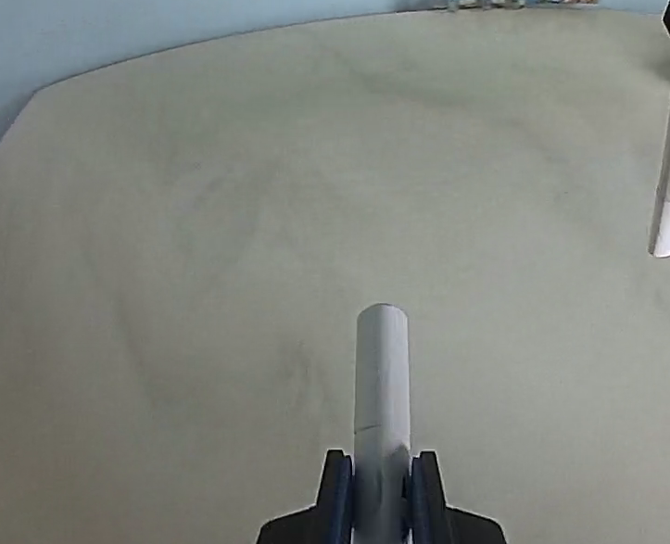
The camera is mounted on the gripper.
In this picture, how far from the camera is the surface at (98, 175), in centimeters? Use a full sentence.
The estimated depth of the surface at (98, 175) from the camera is 42.9 cm.
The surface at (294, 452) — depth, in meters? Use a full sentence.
Relative to the camera, the surface at (294, 452) sits at a depth of 0.252 m.
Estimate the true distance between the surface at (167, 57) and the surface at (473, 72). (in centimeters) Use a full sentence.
Between the surface at (167, 57) and the surface at (473, 72), the distance is 30.6 cm.
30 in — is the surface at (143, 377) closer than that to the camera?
Yes
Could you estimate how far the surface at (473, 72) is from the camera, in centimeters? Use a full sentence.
Relative to the camera, the surface at (473, 72) sits at a depth of 40.6 cm.
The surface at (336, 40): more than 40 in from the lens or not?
No
